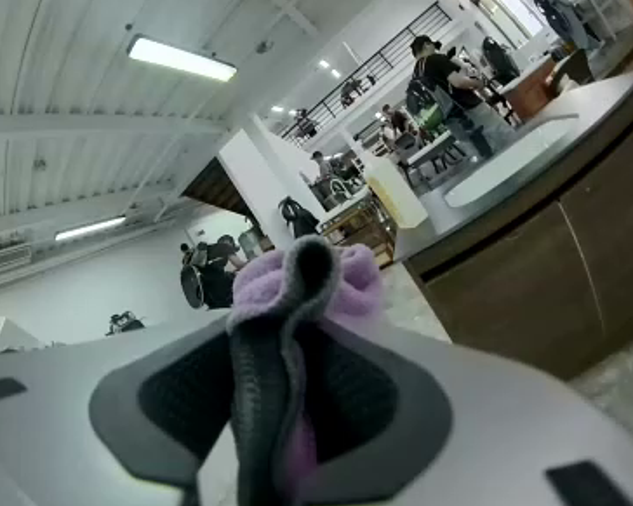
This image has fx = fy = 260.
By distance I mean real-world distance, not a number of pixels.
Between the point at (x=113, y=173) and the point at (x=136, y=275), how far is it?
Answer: around 6.3 ft
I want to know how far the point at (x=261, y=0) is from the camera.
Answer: around 5.6 ft
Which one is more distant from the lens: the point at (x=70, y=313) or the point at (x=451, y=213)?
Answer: the point at (x=70, y=313)
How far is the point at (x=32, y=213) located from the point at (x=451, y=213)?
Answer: around 13.6 ft
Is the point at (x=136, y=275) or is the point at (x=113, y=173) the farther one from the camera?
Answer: the point at (x=136, y=275)
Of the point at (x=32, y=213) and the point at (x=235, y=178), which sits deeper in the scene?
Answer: the point at (x=235, y=178)
